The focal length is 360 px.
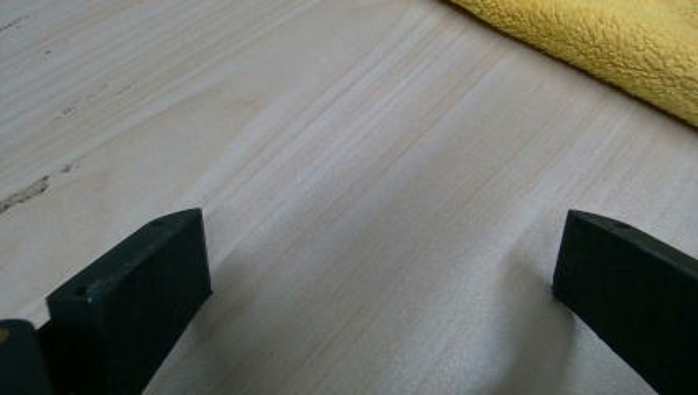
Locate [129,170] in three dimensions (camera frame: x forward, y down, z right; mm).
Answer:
(114, -9, -71)

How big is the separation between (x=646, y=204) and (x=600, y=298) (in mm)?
56

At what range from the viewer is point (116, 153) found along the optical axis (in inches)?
4.60

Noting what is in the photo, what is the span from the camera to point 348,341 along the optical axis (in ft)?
0.30

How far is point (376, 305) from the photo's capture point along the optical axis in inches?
3.80

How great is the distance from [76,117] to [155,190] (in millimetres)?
45

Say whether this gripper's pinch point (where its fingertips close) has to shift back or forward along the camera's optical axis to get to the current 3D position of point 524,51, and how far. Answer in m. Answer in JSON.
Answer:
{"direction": "forward", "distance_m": 0.026}

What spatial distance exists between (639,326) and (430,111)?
3.35 inches

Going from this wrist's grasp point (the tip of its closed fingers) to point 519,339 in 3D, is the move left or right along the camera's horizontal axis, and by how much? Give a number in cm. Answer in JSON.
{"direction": "right", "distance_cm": 3.5}

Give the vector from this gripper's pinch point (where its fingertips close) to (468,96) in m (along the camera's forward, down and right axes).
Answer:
(0.016, -0.044, 0.034)

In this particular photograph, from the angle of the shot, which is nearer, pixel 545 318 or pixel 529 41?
pixel 545 318

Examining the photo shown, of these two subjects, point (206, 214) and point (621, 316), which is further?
point (206, 214)

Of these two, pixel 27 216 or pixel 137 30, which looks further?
pixel 137 30

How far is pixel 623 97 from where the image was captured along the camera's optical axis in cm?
12.9

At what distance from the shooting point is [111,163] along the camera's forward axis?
11.5cm

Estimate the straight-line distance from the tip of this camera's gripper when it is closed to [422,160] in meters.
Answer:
0.03

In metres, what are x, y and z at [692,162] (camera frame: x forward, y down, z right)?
(0.116, -0.012, 0.112)

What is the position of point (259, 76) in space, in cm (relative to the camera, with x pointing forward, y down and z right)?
(13.3, -4.5, -3.4)

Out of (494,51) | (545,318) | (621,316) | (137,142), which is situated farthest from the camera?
(494,51)

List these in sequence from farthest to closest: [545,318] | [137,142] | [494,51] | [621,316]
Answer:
[494,51] > [137,142] > [545,318] > [621,316]

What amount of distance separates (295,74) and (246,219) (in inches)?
2.36

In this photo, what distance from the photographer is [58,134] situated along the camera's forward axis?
0.12m

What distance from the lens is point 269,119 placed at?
124 millimetres

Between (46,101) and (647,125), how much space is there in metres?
0.21

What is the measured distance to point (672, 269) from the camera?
6.0 cm

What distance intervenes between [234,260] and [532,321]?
83mm

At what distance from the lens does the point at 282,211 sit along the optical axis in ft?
0.36
